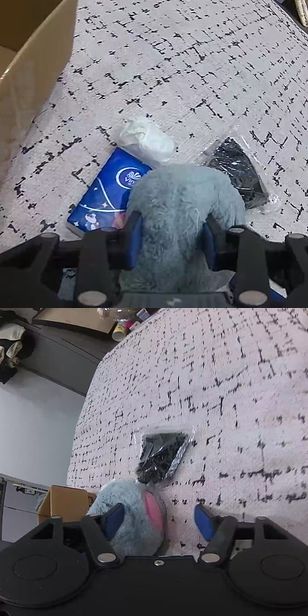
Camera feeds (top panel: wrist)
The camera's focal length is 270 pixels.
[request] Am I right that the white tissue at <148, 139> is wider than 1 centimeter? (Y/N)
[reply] Y
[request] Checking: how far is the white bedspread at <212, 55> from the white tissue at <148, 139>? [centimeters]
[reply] Looks like 18 centimeters.
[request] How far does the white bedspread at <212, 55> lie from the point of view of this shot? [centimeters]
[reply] Roughly 32 centimeters from the viewpoint.
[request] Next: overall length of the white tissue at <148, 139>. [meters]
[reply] Best guess, 0.04 meters.
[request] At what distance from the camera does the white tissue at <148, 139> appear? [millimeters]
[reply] Somewhere near 195 millimeters.
